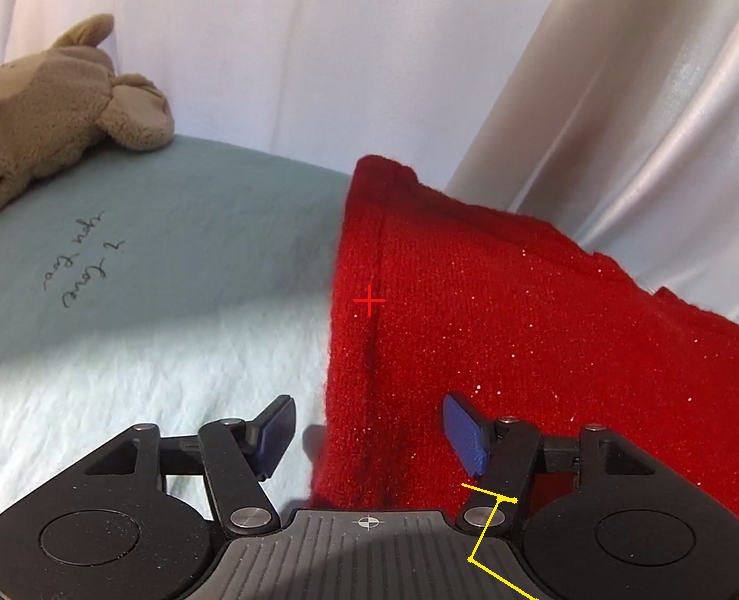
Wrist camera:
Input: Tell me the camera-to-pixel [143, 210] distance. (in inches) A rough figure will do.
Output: 9 in
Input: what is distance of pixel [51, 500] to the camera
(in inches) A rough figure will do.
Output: 2 in
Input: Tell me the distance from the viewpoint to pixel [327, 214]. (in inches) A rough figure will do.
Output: 11 in
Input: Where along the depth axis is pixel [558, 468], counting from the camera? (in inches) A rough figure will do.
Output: 3 in
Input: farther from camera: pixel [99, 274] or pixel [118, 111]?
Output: pixel [118, 111]
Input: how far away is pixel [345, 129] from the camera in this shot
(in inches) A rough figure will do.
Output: 13 in
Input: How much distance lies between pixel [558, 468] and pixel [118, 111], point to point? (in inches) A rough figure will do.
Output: 14 in
